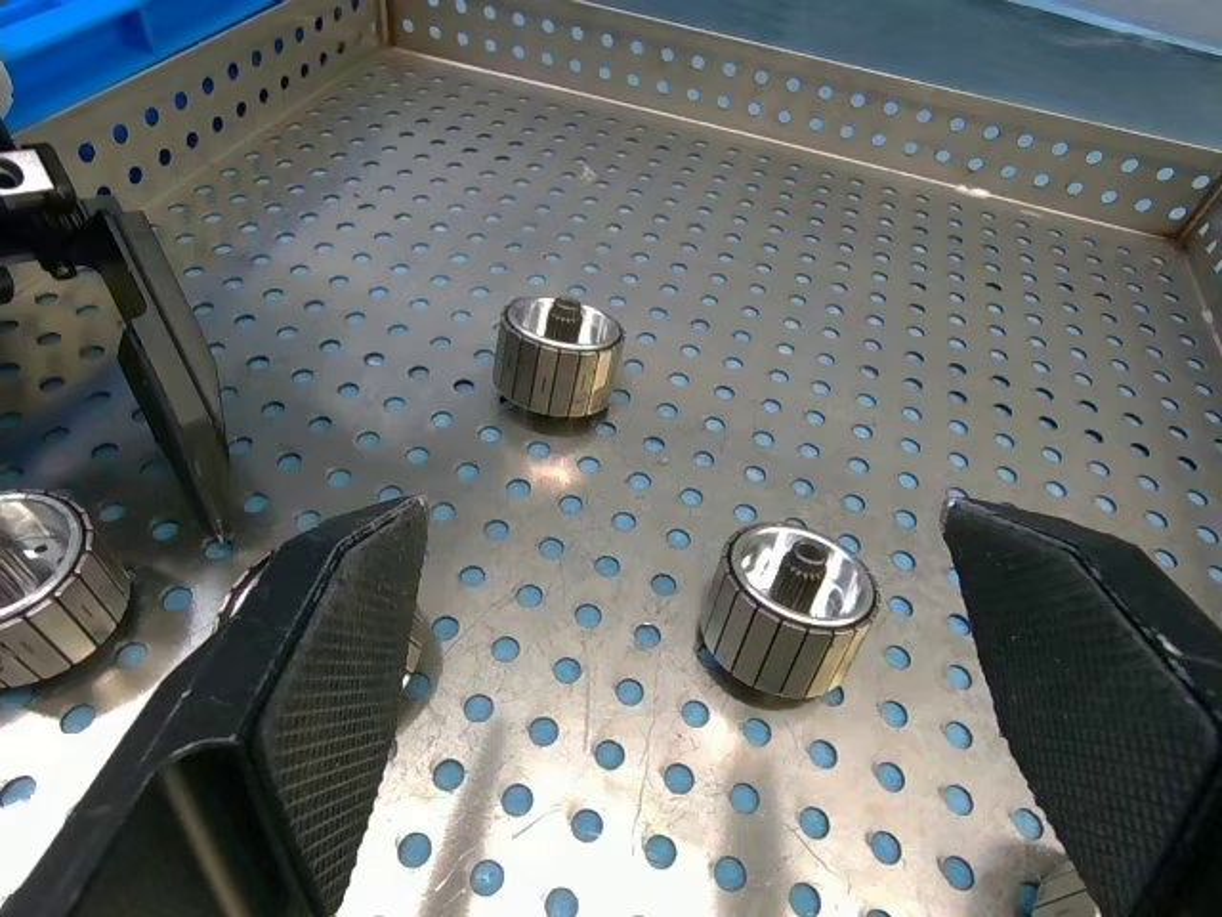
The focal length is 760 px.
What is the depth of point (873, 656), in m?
0.187
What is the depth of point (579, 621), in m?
0.183
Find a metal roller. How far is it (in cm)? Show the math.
Pixel: (787, 619)
Endpoints: (756, 689), (817, 536)
Apparent size = √((817 - 756)² + (689 - 536)²) = 165 px
Actual size ≈ 3.7 cm
Depth = focal length × actual size / apparent size = 760 × 3.7 / 165 = 17.0 cm
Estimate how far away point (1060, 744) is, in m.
0.075
